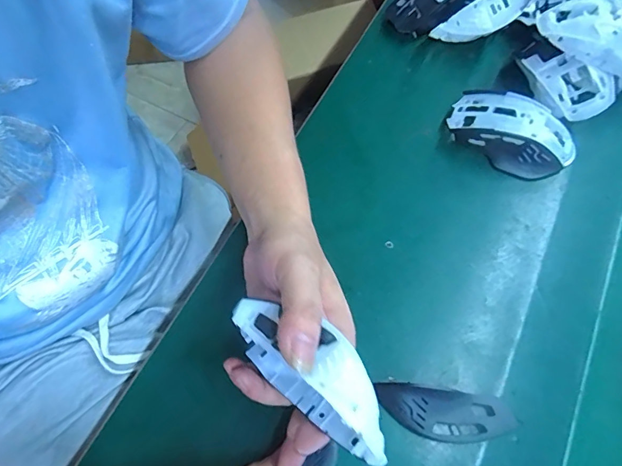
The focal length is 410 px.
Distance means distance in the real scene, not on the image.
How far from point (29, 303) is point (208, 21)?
10.47 inches

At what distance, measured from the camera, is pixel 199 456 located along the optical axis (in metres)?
0.290

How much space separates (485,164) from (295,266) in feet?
0.856

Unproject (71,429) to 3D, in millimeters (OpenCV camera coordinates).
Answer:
(-211, 172, 343)

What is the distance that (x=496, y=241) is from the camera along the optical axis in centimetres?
37.9

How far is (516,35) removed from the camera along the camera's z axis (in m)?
0.478

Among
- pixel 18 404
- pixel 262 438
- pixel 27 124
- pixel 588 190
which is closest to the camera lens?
pixel 27 124

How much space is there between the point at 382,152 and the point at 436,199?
7.3cm

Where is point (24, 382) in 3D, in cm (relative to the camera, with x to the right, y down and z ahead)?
(-26.1, 13.6, 35.1)

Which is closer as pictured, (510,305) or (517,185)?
(510,305)

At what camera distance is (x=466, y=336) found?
34.4 centimetres

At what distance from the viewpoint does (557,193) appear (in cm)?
40.3

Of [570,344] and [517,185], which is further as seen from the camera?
[517,185]

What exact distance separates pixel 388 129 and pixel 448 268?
0.523ft

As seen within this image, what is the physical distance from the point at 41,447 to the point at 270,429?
0.688 feet

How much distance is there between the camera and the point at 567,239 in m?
0.385

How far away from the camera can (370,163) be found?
419mm

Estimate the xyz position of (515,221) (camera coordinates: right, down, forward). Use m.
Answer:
(0.181, -0.010, 0.389)

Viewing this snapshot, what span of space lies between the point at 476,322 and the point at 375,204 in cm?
13.2

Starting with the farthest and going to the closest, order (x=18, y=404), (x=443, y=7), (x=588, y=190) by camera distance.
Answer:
1. (x=443, y=7)
2. (x=588, y=190)
3. (x=18, y=404)

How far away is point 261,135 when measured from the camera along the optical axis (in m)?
0.331

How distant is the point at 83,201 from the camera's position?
12.39 inches

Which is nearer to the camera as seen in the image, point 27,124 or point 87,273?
point 27,124
